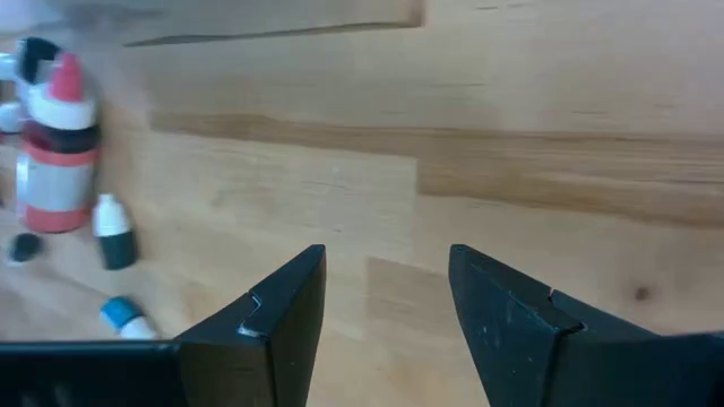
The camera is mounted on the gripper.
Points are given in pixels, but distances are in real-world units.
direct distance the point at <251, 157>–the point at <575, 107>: 0.131 metres
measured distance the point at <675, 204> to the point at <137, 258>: 0.275 metres
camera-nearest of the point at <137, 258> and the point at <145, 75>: the point at <145, 75>
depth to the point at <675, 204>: 0.100 metres
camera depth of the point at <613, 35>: 0.097 metres
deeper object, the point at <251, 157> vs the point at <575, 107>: the point at <251, 157>
